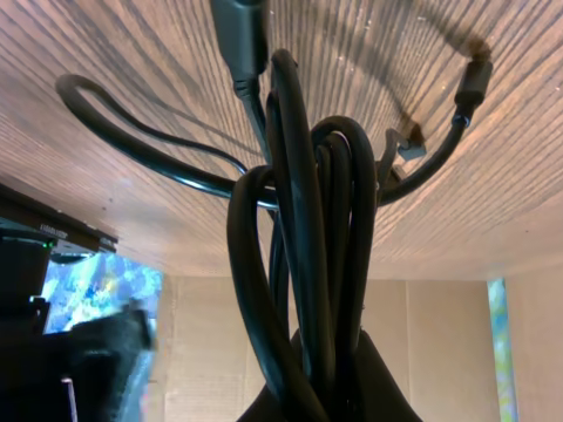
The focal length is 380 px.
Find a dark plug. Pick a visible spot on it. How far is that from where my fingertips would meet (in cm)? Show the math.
Where the fingertips would meet: pixel (332, 346), depth ≈ 9.5 cm
Dark plug: pixel (477, 75), depth ≈ 16.9 cm
Ahead = object depth − fingertip depth = 16.9 − 9.5 = 7.4 cm
Right of the fingertips ≈ 6.4 cm
Down from the fingertips ≈ -9.4 cm
Distance = √(ahead² + right² + down²) = √(7.4² + 6.4² + (-9.4)²) = 13.6 cm
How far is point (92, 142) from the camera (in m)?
0.246
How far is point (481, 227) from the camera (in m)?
0.452
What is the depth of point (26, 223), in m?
0.345
